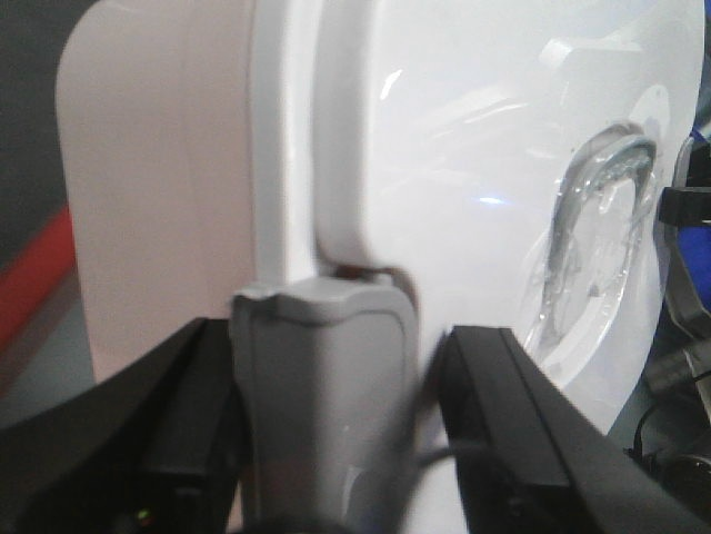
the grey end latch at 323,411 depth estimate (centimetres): 8.8
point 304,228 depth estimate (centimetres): 9.0
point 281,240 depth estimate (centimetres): 8.9
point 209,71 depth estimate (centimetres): 9.1
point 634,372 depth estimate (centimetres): 33.6
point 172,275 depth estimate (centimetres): 11.3
